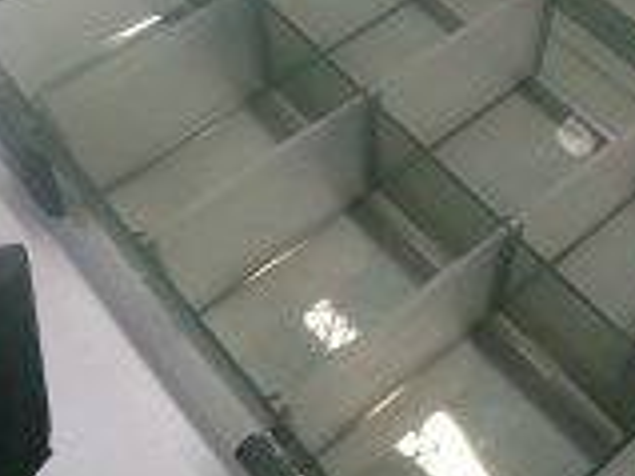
Which is closer: point (89,94), point (265,122)? Use a full sentence. Answer: Measured from the camera, the closer of point (89,94) and point (265,122) is point (89,94).
What distance separates point (569,70) from the camera? Use a full sentence. Answer: From the viewpoint of this photo, point (569,70) is 0.255 m away.
How much farther into the scene does point (521,86) lie than point (393,426)? Use a full sentence. Answer: The additional distance from the camera to point (521,86), beyond point (393,426), is 0.046 m.
How far off is point (569,70) from point (393,426)? Use a full sentence. Answer: In the real scene, point (393,426) and point (569,70) are separated by 0.121 m, point to point.
i need the depth for point (481,442)
Use a full sentence. Answer: From the lens, point (481,442) is about 0.204 m away.
